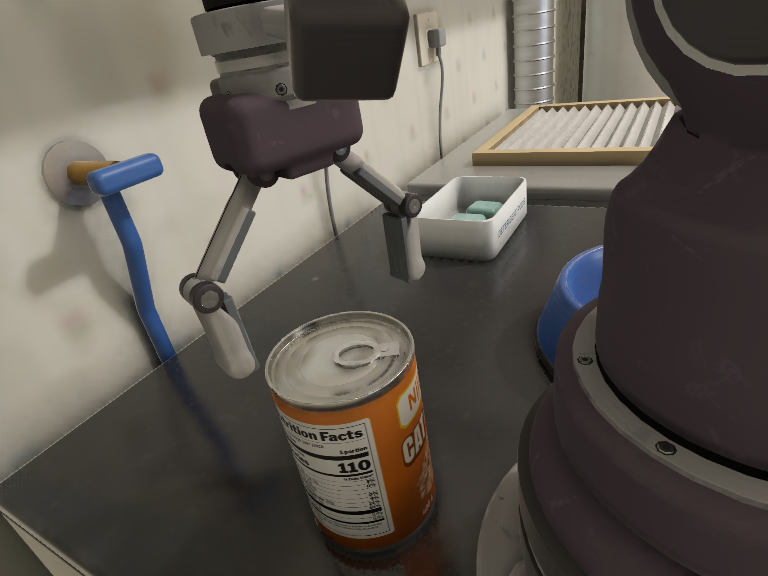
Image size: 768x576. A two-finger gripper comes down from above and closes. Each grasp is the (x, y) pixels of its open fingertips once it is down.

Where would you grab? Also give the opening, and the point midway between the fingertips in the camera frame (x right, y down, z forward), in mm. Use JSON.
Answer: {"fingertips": [[266, 422], [432, 377]], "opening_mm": 90, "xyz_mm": [-17, 59, 254]}

